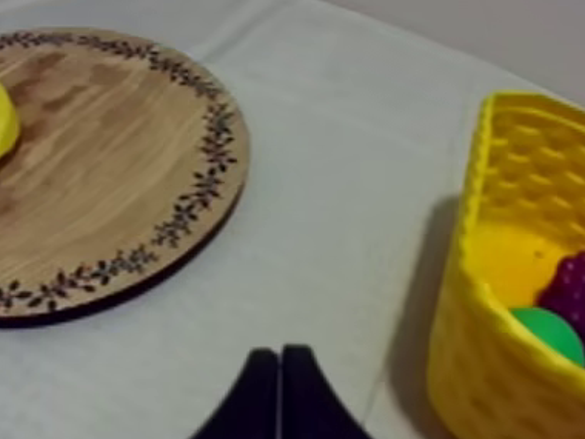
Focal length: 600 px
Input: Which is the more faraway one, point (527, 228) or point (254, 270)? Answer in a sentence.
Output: Of point (527, 228) and point (254, 270), the one sitting further away is point (527, 228).
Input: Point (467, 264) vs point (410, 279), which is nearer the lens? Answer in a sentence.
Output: For point (467, 264) versus point (410, 279), closer to the camera is point (467, 264).
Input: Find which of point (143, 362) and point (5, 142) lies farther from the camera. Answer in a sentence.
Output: Between point (143, 362) and point (5, 142), the object deeper in the scene is point (5, 142).
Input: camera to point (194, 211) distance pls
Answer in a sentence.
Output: In this image, the depth of point (194, 211) is roughly 35.5 cm.
